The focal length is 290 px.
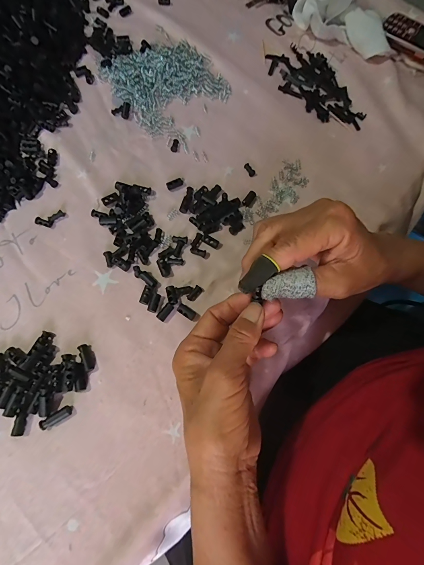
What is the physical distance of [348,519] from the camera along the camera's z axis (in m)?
0.180

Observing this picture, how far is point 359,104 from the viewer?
0.387 meters

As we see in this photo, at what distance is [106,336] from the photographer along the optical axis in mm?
281

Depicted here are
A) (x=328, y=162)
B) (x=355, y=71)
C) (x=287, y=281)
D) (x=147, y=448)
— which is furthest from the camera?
(x=355, y=71)

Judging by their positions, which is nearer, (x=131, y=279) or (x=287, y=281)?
(x=287, y=281)

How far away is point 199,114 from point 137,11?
0.773ft

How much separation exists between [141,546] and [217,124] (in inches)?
17.22

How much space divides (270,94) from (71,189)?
0.955ft

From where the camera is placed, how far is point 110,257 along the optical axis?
0.304 m

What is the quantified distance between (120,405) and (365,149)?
0.402m

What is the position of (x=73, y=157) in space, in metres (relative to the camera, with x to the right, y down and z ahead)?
(-0.166, -0.150, 0.351)

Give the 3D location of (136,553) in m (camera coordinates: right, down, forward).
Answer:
(-0.058, 0.208, 0.228)

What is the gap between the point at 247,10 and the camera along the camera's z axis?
45.6 cm

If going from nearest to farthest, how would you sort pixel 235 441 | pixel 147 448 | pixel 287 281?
pixel 235 441 < pixel 287 281 < pixel 147 448

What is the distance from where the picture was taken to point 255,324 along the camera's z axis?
0.707ft

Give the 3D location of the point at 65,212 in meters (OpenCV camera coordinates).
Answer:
(-0.161, -0.077, 0.324)

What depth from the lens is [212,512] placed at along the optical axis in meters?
0.184

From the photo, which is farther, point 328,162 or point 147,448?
point 328,162

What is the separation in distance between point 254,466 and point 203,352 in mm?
86

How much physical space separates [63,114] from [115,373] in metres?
0.330

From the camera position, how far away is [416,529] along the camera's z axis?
0.497ft

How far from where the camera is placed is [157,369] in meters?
0.271
